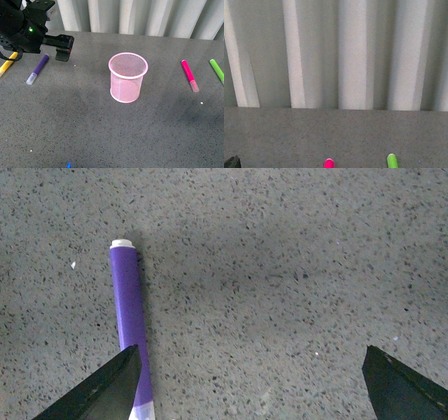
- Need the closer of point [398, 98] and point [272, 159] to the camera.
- point [272, 159]
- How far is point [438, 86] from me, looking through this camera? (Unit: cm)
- 65.7 cm
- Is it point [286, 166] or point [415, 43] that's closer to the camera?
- point [286, 166]
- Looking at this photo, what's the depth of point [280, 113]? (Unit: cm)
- 63.7 cm
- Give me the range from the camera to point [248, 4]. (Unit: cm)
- 57.8 cm
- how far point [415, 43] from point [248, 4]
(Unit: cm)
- 33.1 cm
